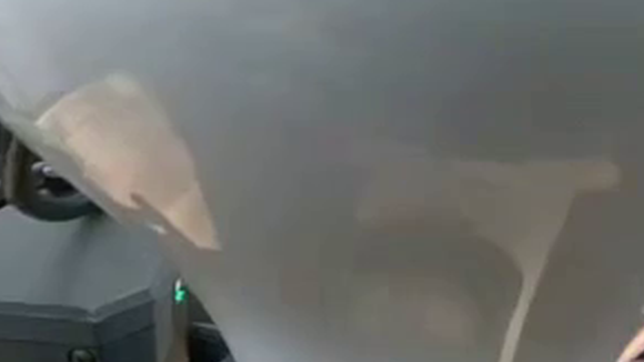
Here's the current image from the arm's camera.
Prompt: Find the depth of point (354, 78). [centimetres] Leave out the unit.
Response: 4.3

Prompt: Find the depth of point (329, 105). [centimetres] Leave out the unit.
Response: 4.4

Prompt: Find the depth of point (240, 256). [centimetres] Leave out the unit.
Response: 5.5

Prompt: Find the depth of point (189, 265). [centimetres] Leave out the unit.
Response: 6.0

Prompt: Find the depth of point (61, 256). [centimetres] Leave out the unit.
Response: 20.2

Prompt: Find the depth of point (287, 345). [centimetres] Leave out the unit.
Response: 6.1

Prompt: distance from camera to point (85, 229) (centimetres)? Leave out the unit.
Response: 21.4

